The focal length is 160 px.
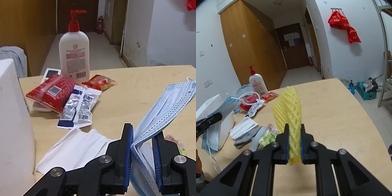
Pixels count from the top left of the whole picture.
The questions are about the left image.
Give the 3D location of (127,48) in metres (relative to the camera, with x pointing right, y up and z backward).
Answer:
(0.407, 0.706, -2.186)

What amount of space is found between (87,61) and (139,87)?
0.160m

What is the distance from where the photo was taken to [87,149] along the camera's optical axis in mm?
264

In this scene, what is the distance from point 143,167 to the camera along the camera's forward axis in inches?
3.72

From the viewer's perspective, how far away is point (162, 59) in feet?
5.488

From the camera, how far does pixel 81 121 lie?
320mm

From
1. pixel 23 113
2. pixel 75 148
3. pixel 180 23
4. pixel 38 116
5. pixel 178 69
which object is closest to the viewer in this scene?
pixel 23 113

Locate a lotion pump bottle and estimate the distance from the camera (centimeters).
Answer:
(74, 54), 39.7 centimeters

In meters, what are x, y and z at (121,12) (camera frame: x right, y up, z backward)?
(0.345, 1.536, -2.598)

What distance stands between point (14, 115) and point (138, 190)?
18.0cm

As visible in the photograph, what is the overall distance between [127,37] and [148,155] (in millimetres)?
2277

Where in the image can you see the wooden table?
(161,75)

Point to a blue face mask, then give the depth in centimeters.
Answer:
(166, 106), 11.5 centimeters

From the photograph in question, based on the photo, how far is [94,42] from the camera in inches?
124.60

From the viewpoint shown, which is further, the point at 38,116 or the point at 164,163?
the point at 38,116

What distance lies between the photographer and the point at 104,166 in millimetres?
79

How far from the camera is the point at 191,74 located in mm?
503

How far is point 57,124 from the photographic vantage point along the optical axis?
333 millimetres

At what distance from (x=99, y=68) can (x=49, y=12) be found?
1.603 meters

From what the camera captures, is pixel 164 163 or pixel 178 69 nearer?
pixel 164 163
